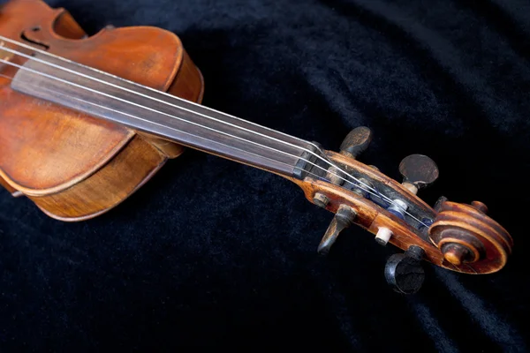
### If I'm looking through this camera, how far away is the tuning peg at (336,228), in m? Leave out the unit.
0.457

